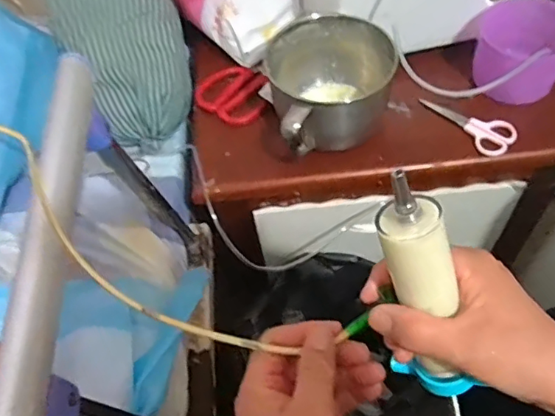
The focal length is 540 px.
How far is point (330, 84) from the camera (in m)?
0.555
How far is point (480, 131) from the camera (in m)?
0.631
